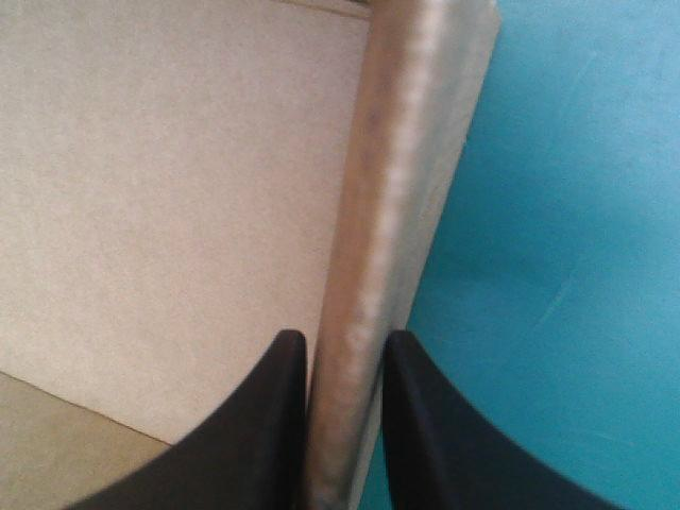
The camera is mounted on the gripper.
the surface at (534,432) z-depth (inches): 7
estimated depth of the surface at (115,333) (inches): 8
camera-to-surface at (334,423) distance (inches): 4
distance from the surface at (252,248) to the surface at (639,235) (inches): 5
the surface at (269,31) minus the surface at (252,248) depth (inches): -1
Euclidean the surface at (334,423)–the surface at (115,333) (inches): 5
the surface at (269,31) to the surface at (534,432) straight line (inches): 6
